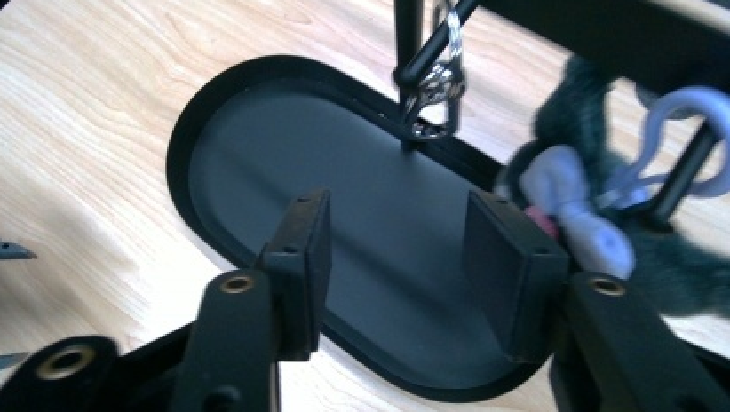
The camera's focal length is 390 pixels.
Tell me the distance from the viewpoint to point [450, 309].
around 25.8 cm
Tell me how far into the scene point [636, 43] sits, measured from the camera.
around 9.5 cm
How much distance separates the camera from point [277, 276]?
around 7.4 cm
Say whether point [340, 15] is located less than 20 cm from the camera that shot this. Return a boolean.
false
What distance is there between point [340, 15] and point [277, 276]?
around 31.0 cm
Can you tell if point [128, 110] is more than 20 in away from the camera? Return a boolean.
false
